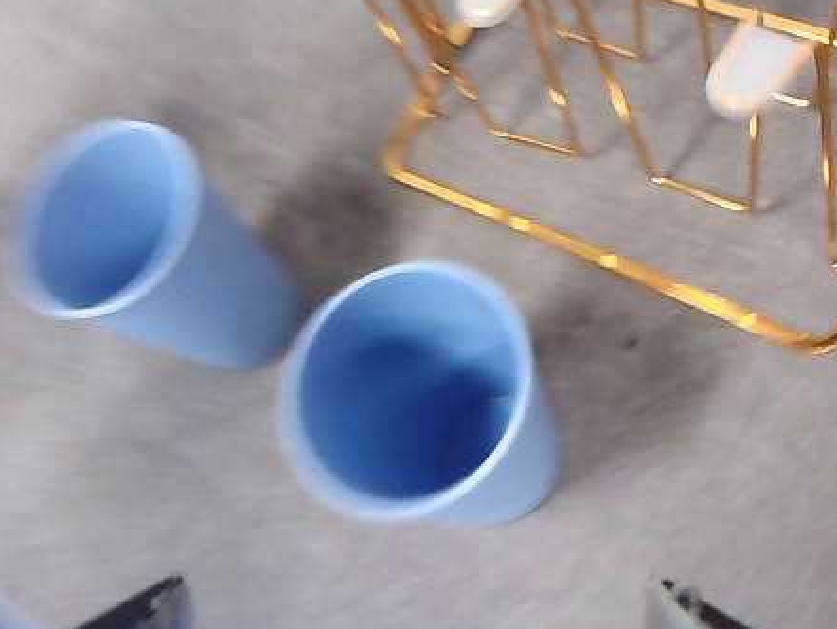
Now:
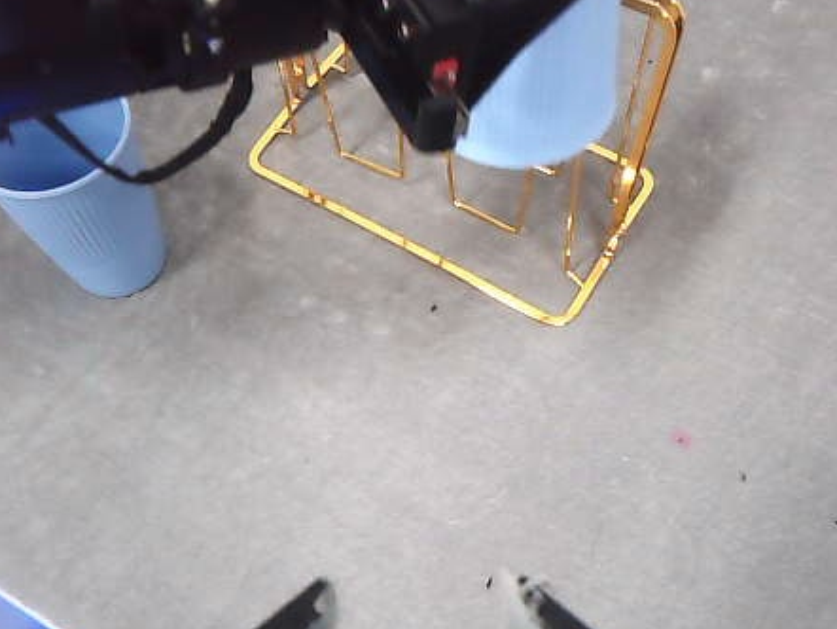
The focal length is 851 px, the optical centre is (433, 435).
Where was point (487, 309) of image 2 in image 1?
[710, 337]
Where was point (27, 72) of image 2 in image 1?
moved
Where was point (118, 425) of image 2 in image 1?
[259, 533]
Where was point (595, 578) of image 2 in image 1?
out of view
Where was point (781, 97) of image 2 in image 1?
out of view
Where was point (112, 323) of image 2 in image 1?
[247, 403]
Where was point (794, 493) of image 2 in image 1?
out of view
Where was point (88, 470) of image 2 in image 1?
[231, 591]
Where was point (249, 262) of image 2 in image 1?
hidden
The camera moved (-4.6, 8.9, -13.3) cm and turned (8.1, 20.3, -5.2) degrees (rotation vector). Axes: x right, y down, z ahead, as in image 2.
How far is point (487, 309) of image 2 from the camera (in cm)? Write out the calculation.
In image 1: (710, 337)
Lens distortion: small
Without the rotation = (710, 337) rotated by (-8.1, -20.3, 5.2) degrees = (401, 471)
Disparity in y = 471 - 309 = 162 px
Pixels from centre = 471 - 435 = 36 px
Depth = (focal length * move down - pixels from centre * move ahead) / disparity = (851 * 8.9 - 36 * (-13.3)) / 162 = (7573.9 - (-478.8)) / 162 = 8052.7 / 162 = 49.7 cm
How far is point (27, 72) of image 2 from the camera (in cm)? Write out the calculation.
In image 1: it moved, so can't triangulate
Depth by eye: about 26.6 cm
